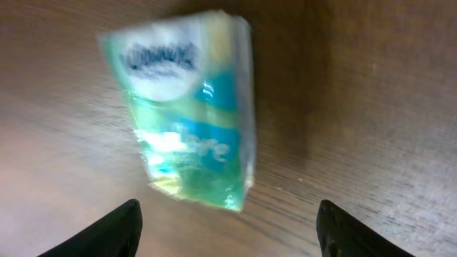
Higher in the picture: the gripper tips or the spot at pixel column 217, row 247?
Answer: the gripper tips
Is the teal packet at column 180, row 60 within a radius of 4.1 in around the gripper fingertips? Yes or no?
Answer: yes
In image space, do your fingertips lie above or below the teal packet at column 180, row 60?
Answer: below
